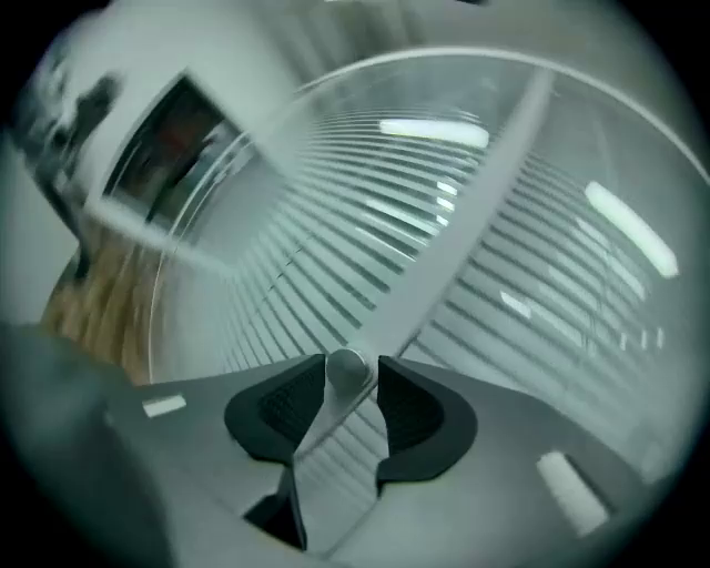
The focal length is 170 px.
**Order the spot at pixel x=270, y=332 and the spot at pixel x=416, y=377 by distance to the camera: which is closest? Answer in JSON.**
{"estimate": "spot at pixel x=416, y=377"}

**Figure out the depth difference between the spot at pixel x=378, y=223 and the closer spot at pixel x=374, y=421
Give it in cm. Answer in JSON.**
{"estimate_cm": 6.8}

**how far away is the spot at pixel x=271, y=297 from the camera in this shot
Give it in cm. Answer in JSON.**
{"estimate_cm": 22.3}

